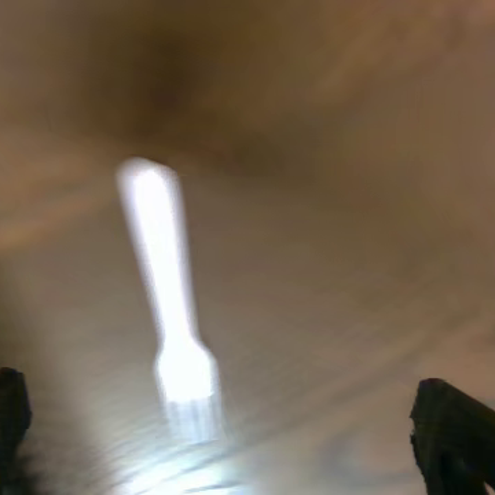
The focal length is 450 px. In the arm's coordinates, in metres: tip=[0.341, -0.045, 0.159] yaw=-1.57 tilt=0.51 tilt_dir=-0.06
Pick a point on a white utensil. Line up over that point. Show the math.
White utensil: at (186, 370)
Going straight down, the gripper lands at: (208, 329)
Offset right in the picture ≈ -0.012 m
Offset up in the picture ≈ -0.023 m
Picture right, in the arm's axes = (cos(yaw), sin(yaw)) = (cos(-1.57), sin(-1.57)) = (0.001, -1.000)
Picture up, in the arm's axes = (-sin(yaw), cos(yaw)) = (1.000, 0.001)
Move = offset right · picture right + offset up · picture up = -0.012 · (0.001, -1.000) + (-0.023) · (1.000, 0.001) = (-0.023, 0.012) m
Target = tip + move = (0.341, -0.045) + (-0.023, 0.012) = (0.318, -0.033) m
Length of the move = √((-0.023)² + 0.012²) = 0.026 m
Lined up to begin with (within 0.02 m)? 0.026 ≥ 0.02, so no
